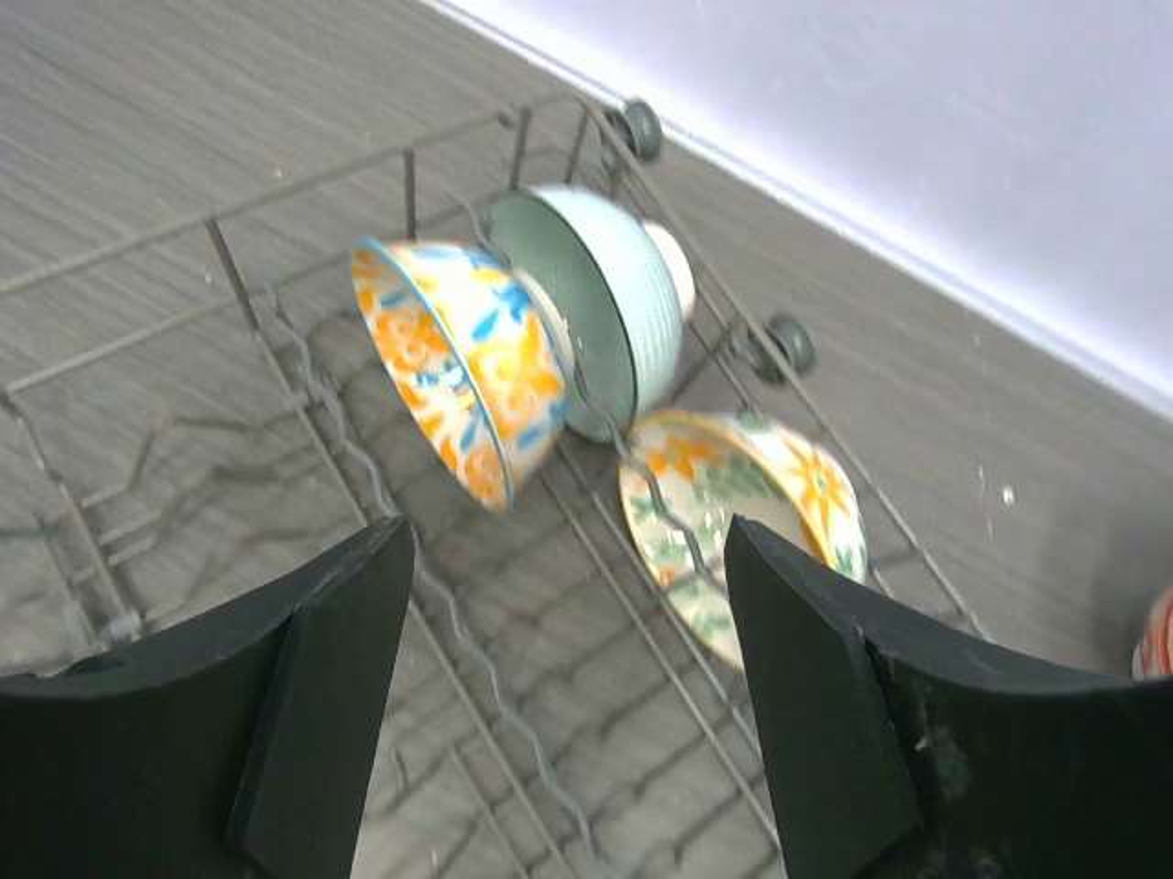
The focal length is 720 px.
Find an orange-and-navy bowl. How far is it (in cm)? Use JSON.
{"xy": [466, 348], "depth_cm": 23.7}
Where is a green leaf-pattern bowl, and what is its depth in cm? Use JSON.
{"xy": [719, 466], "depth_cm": 32.5}
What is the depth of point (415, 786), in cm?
29.8
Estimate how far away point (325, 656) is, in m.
0.100
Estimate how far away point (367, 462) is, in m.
0.335
